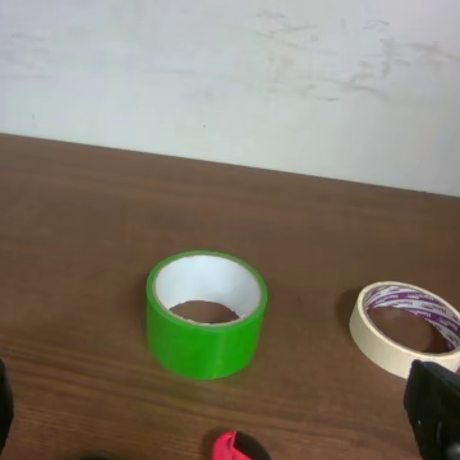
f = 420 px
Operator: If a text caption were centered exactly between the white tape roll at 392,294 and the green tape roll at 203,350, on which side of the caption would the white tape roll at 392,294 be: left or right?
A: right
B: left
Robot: A
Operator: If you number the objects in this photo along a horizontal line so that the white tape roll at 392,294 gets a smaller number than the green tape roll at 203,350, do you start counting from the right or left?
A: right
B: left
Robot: A
